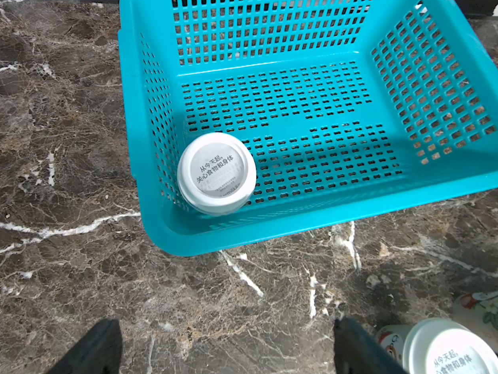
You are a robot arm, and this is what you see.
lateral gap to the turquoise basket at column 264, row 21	Right by 4.6 centimetres.
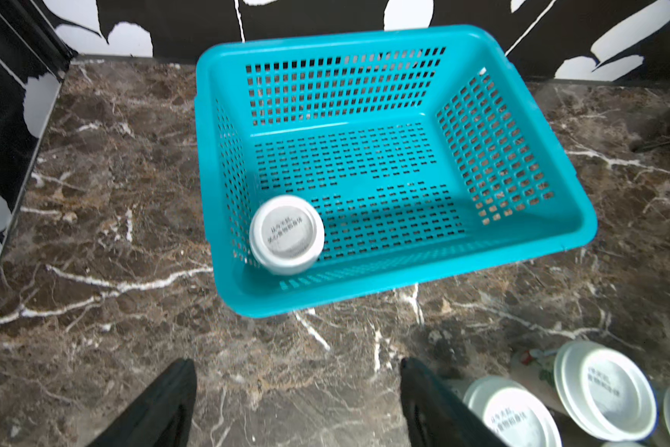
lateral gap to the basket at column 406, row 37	Right by 12.6 centimetres.
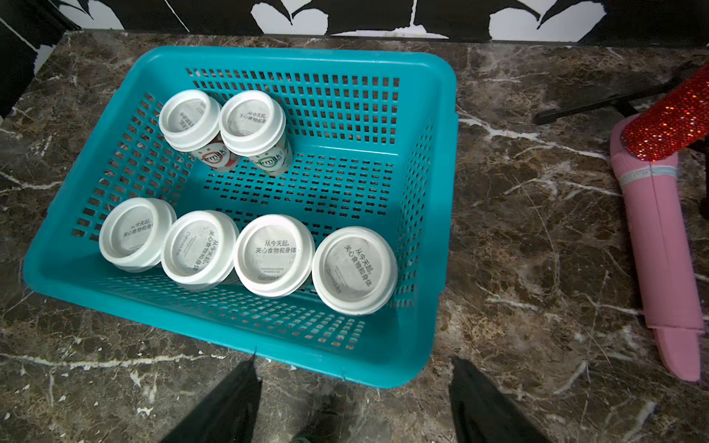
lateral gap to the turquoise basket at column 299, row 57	Left by 5.5 centimetres.
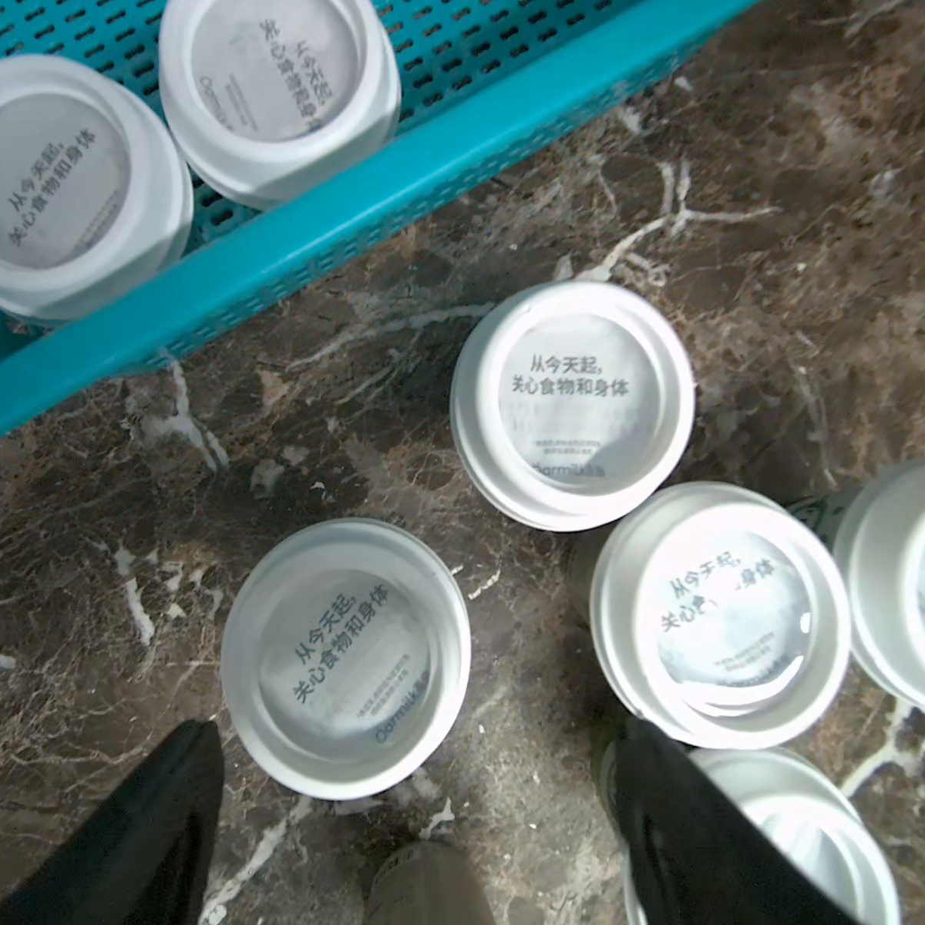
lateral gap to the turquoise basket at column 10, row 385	Left by 9.2 centimetres.
